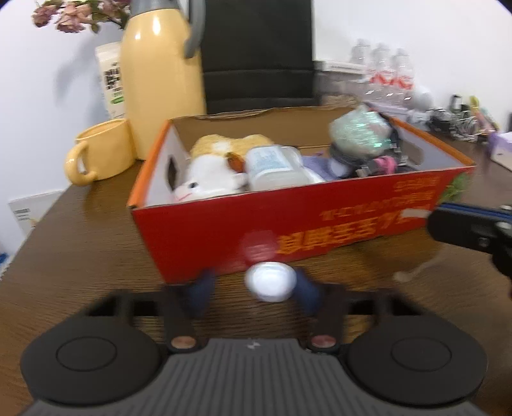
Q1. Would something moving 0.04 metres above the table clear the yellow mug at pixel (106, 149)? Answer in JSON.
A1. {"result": false}

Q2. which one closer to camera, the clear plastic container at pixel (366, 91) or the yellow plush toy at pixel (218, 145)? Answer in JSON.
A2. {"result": "yellow plush toy"}

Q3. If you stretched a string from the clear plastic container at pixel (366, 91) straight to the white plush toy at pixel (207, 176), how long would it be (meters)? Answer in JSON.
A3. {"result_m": 0.515}

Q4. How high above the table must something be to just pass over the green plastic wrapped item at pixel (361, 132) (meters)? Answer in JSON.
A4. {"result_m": 0.093}

